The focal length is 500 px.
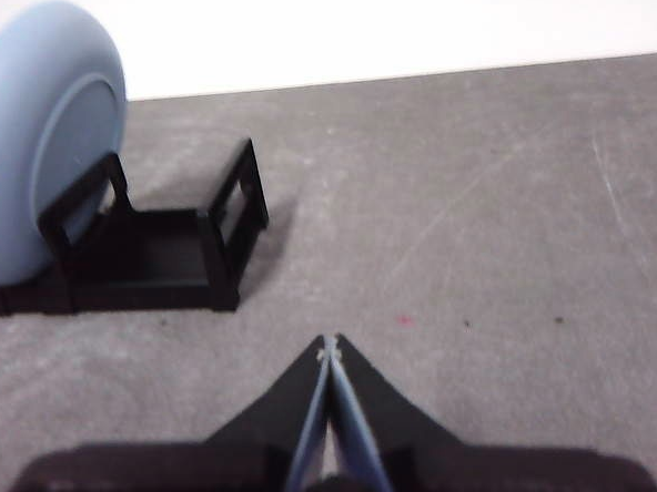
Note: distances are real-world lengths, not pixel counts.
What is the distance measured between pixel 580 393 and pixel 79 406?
0.887 feet

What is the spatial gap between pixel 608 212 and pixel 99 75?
37.8cm

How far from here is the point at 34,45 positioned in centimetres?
27.4

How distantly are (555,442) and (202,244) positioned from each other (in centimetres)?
21.9

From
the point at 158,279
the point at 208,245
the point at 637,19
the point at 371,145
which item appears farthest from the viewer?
the point at 637,19

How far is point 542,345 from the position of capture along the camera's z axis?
0.281 meters

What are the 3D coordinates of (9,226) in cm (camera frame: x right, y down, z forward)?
(-18.8, -1.1, 29.7)

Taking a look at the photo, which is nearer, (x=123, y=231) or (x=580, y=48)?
(x=123, y=231)

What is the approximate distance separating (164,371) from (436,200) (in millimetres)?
257

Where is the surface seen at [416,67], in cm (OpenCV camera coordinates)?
(13.0, -26.4, 74.1)

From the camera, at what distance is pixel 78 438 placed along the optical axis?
26.6 centimetres

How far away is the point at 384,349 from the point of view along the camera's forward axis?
0.293 meters

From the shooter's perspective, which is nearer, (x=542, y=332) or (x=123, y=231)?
(x=542, y=332)

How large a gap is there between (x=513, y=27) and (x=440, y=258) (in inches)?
19.51

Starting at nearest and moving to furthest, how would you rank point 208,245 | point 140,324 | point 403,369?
point 403,369
point 208,245
point 140,324

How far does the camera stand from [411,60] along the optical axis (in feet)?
2.418

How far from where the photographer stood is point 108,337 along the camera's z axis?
0.332m

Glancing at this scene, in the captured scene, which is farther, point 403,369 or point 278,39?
point 278,39

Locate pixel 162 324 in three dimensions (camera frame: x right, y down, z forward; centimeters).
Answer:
(-11.1, 5.3, 33.7)

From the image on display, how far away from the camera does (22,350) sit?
33.0cm

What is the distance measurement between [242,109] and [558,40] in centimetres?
45.1

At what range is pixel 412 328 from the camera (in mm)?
304

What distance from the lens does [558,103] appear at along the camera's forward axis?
0.574 metres
